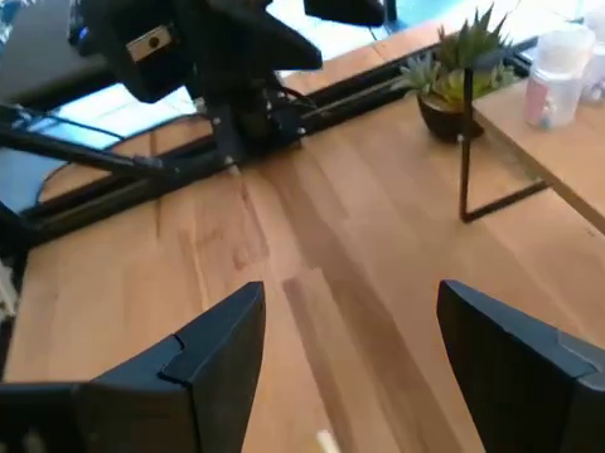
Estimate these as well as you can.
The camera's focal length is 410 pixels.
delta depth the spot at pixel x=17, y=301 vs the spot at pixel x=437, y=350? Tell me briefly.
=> Something like 17.1 cm.
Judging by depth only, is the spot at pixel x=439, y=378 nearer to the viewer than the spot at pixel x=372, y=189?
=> Yes.
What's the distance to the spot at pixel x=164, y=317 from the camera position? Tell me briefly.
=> It's roughly 44.6 cm from the lens.
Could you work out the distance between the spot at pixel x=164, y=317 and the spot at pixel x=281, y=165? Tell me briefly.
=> Roughly 24.7 cm.
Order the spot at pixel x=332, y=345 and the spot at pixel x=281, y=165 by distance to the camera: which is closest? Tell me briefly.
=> The spot at pixel x=332, y=345, by the look of it.
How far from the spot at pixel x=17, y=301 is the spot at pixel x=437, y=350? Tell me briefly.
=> About 50.2 cm.
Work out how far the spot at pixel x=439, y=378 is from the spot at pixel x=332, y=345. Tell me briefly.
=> About 9.8 cm.
